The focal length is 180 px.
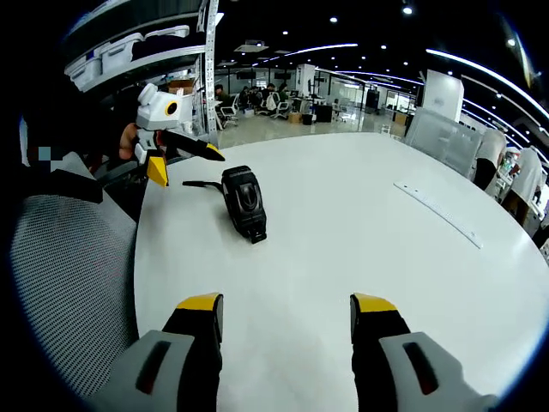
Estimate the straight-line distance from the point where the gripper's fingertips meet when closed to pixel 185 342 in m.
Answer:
0.09

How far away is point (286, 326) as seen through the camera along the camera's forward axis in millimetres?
162

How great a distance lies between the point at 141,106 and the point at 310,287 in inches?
14.50

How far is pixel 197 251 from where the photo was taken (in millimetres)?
240

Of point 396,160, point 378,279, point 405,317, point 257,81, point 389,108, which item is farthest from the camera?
point 257,81

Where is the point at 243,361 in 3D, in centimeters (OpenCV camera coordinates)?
(-3.7, 14.6, 12.9)

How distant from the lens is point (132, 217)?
11.60 inches

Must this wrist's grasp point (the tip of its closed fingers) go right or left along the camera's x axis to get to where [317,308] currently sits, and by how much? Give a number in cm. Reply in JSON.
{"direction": "right", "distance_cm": 3.7}

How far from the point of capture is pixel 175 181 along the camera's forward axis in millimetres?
408

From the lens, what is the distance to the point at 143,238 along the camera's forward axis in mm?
251

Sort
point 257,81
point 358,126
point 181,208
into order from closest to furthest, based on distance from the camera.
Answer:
point 181,208 < point 358,126 < point 257,81

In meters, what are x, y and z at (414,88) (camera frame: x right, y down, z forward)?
(4.517, -4.130, 3.827)

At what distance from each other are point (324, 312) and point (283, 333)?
0.166ft

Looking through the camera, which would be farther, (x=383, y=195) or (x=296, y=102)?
(x=296, y=102)

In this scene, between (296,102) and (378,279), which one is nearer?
(378,279)

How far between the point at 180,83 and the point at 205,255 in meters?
1.28

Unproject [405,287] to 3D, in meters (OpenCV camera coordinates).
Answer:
(0.167, 0.104, 0.188)

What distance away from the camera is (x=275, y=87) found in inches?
201.40

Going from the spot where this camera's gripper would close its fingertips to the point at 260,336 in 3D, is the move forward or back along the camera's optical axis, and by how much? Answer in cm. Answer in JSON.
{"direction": "forward", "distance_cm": 2.7}

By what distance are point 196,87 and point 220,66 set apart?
559.7 centimetres

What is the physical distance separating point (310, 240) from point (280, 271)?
0.07 metres

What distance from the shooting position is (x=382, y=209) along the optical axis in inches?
12.78

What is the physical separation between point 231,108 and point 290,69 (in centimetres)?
326.0

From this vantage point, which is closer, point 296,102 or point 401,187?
point 401,187

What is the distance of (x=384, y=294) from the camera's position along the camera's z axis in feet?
0.61

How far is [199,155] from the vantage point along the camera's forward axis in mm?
314

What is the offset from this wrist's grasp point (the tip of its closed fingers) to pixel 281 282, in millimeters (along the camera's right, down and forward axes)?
(-3, 24, 81)
